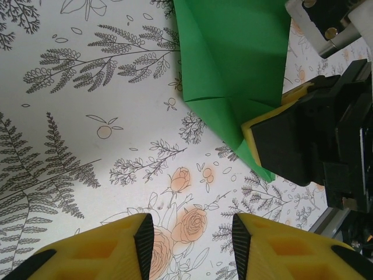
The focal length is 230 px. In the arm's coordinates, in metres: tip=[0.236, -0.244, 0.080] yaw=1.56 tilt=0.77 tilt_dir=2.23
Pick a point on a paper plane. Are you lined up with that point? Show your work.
Paper plane: pixel (233, 64)
Where the gripper would land, going straight down: (130, 194)
Error right in the picture ~ 0.076 m
Error up in the picture ~ 0.092 m
Picture right, in the arm's axes = (cos(yaw), sin(yaw)) = (cos(1.56), sin(1.56)) = (0.011, 1.000)
Picture up, in the arm's axes = (-sin(yaw), cos(yaw)) = (-1.000, 0.011)
Move = error right * picture right + error up * picture up = 0.076 * (0.011, 1.000) + 0.092 * (-1.000, 0.011) = (-0.091, 0.077) m
Goal = tip + move = (0.236, -0.244) + (-0.091, 0.077) = (0.145, -0.167) m
Length of the move = sqrt((-0.091)**2 + 0.077**2) = 0.119 m
Lined up (within 0.02 m)? 0.119 >= 0.02, so no
